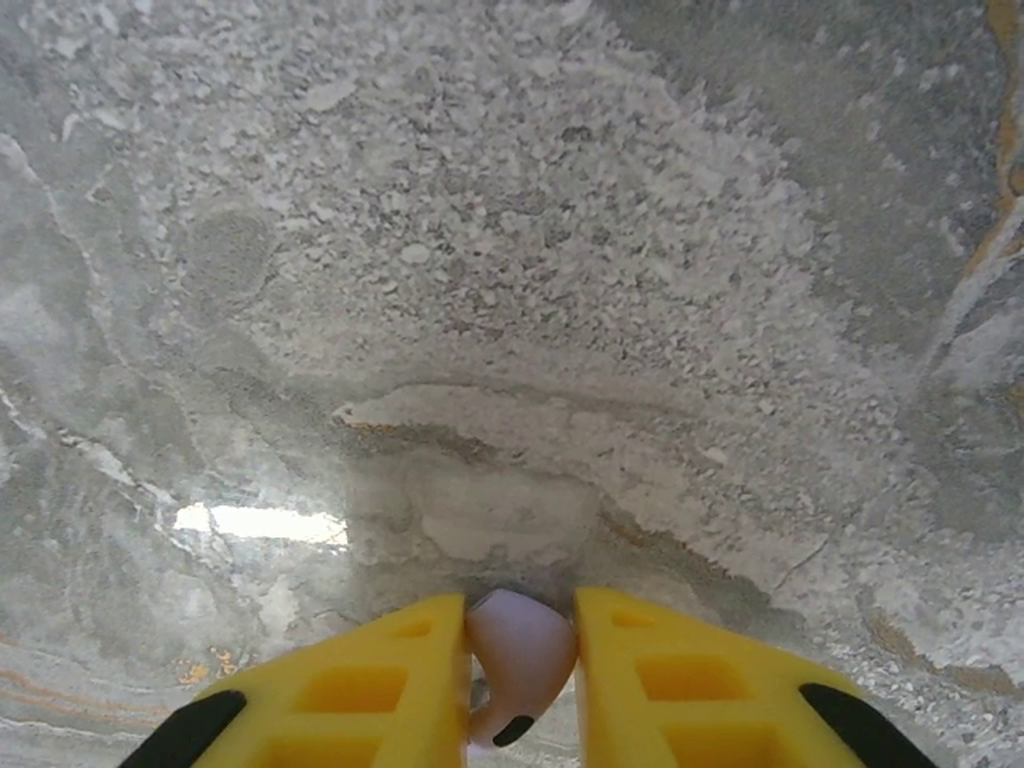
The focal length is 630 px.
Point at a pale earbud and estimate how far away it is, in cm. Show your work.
Position in the image: (520, 640)
Edge pixels: (483, 669), (573, 666)
Size in pixels = √((573 − 483)² + (669 − 666)²) = 90 px
Physical size ≈ 1.2 cm
Distance = focal length × physical size ÷ size in pixels = 630 × 1.2 ÷ 90 = 8.4 cm
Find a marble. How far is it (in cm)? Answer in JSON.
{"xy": [404, 303], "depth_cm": 8.0}
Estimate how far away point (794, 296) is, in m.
0.08
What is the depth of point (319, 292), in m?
0.08
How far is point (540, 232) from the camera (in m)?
0.08
